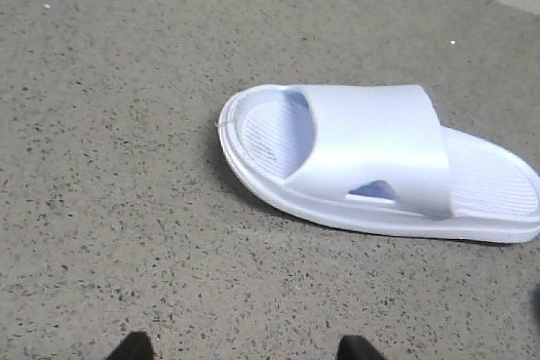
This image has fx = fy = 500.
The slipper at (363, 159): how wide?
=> about 9.0 cm
